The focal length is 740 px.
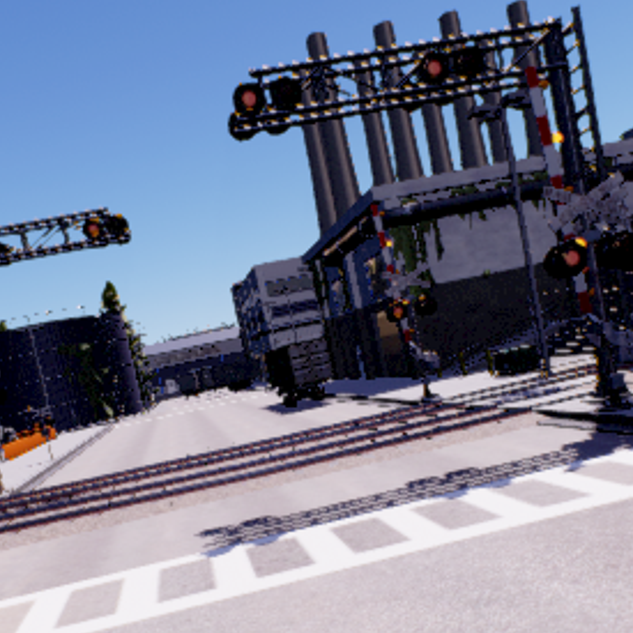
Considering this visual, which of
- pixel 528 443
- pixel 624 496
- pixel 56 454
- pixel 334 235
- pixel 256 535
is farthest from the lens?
pixel 334 235

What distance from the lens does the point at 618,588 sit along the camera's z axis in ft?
23.2

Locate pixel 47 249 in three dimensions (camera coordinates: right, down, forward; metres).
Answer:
(-8.97, -2.04, 24.57)

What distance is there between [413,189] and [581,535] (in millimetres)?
34249

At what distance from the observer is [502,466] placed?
1409 centimetres

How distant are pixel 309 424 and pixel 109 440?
22.1 metres

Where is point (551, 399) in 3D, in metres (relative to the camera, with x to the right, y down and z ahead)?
(6.44, 2.44, 20.63)

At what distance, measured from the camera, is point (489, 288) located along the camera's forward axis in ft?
142

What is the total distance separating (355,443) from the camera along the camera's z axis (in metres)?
20.4

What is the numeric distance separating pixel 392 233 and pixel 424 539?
108ft

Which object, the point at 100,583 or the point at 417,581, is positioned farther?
the point at 100,583

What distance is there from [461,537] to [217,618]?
3541 mm

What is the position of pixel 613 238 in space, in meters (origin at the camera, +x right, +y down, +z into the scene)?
(6.32, -1.51, 16.64)

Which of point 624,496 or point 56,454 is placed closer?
point 624,496

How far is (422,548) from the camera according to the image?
9.63 meters

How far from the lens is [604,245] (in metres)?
17.1

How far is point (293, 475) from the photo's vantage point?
17497mm

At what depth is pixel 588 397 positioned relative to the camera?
1957 cm

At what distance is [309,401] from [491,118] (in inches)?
847

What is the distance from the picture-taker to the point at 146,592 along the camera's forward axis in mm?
10006

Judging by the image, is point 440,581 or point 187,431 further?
point 187,431

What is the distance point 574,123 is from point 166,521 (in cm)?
1309

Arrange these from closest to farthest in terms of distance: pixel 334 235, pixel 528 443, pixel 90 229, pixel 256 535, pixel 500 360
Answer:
pixel 256 535 → pixel 528 443 → pixel 90 229 → pixel 500 360 → pixel 334 235
